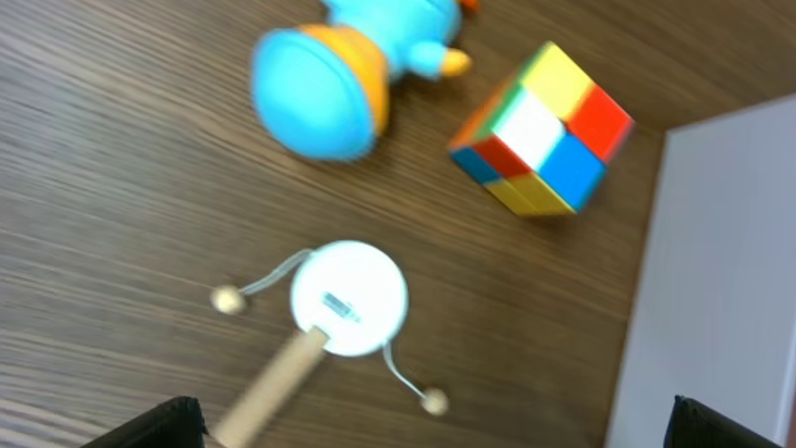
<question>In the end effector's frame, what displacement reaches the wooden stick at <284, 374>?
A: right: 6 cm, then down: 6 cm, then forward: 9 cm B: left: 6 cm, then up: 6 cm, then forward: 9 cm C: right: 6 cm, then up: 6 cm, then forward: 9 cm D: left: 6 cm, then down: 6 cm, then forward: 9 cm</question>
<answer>D: left: 6 cm, then down: 6 cm, then forward: 9 cm</answer>
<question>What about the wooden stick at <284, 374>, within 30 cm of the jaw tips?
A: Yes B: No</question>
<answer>A: Yes</answer>
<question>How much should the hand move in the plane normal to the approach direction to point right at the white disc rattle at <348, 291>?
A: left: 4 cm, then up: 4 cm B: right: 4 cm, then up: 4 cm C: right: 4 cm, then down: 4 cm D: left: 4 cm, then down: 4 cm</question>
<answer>D: left: 4 cm, then down: 4 cm</answer>
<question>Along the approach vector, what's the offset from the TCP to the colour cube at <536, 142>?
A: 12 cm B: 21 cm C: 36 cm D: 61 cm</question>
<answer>A: 12 cm</answer>
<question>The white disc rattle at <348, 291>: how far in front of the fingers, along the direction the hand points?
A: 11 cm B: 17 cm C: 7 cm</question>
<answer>A: 11 cm</answer>
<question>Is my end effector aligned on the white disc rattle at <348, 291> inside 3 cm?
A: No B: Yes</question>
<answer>A: No</answer>
